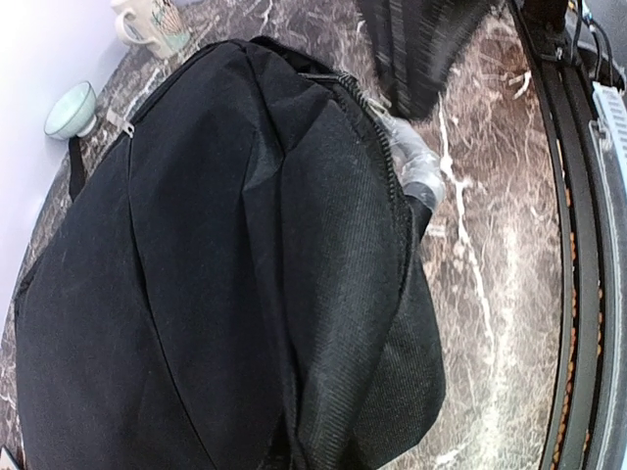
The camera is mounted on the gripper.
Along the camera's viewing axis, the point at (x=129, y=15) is 38 centimetres out.
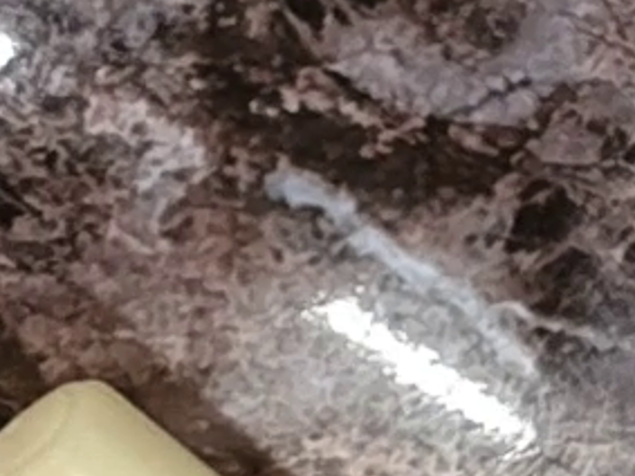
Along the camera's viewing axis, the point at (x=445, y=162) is 9 centimetres out.
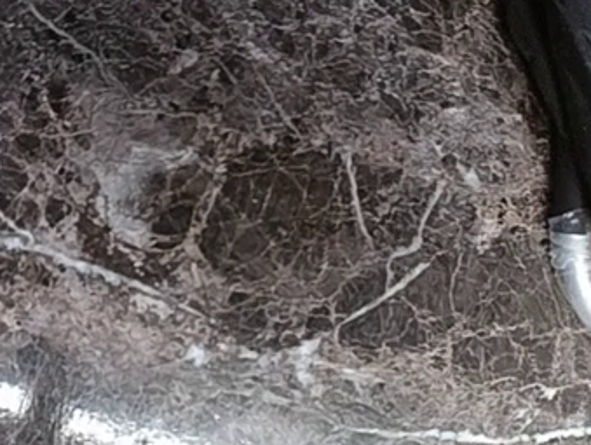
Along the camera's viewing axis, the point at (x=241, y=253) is 22 centimetres out.
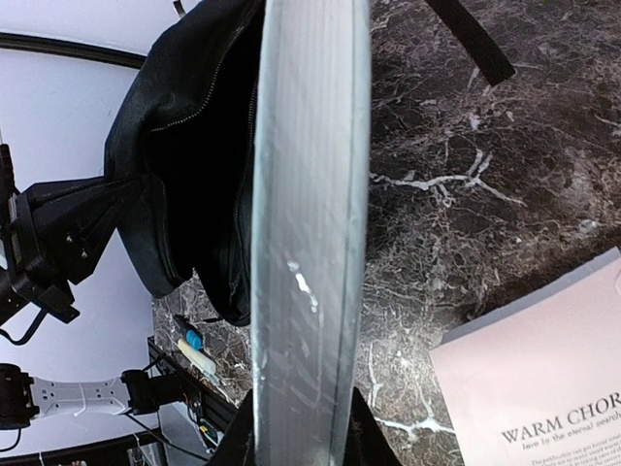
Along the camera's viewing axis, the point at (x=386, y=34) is 29 centimetres out.
